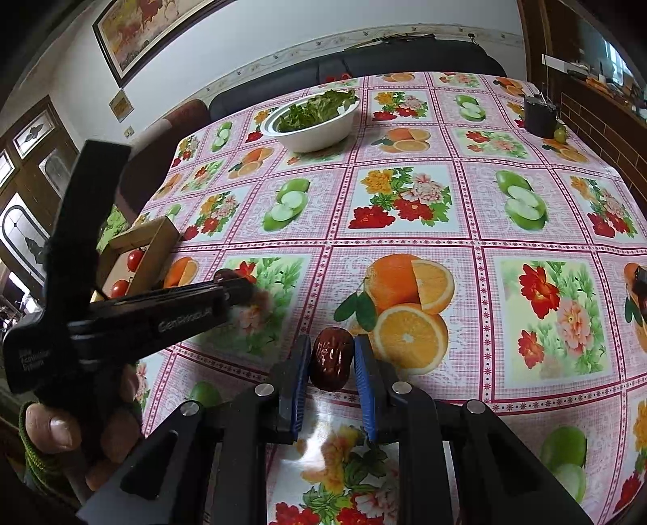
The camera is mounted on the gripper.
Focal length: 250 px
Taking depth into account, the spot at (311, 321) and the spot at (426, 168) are 8 inches apart.
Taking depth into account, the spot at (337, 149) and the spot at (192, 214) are 9 inches apart.
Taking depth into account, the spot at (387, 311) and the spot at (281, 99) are 19 inches apart.
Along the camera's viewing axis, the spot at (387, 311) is 6 inches out.
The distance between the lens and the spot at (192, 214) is 13 inches.
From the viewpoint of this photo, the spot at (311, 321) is 7 inches away.
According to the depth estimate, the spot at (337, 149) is 12 inches from the camera.
